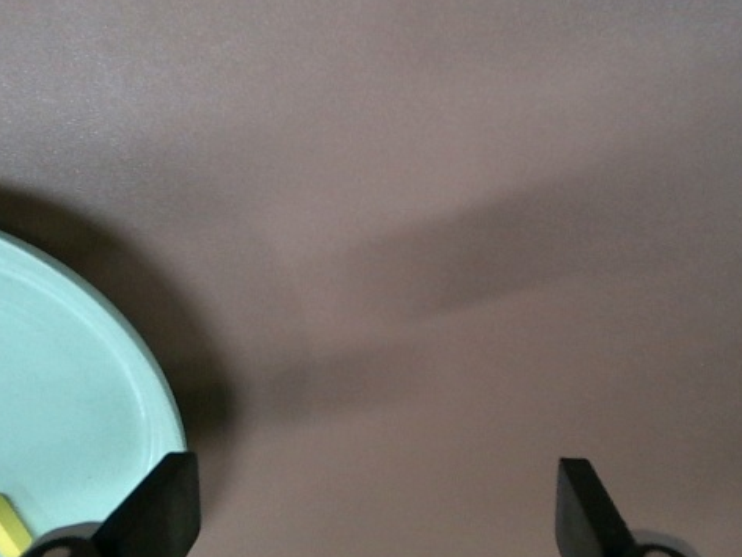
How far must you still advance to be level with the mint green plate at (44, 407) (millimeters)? 86
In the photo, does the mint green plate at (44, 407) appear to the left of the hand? Yes.
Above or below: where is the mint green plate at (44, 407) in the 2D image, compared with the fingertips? Above.
